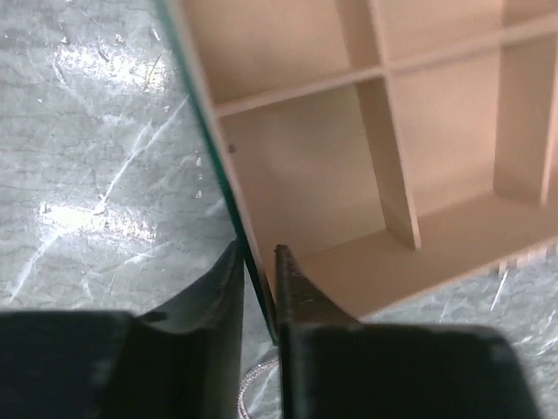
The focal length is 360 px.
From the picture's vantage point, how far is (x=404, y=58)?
6.47 inches

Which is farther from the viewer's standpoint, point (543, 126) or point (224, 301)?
point (543, 126)

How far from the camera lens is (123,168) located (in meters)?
0.163

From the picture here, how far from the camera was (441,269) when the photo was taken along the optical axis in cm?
16.6

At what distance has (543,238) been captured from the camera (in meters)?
0.168

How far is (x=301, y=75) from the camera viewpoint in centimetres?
16.0

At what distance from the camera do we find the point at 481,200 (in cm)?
19.7

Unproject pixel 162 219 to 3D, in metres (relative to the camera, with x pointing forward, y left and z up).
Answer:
(0.174, 0.057, -0.005)

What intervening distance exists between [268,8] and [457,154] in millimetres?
119

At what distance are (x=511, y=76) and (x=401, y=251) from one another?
101 mm

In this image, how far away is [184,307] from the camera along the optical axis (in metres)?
0.081

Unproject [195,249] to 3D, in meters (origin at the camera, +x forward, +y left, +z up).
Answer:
(0.182, 0.042, -0.020)

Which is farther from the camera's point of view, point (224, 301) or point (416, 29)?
point (416, 29)

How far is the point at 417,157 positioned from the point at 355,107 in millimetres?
43

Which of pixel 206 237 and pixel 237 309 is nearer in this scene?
pixel 237 309

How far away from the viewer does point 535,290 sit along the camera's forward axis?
0.239 m

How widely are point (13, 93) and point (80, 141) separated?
1.19 inches
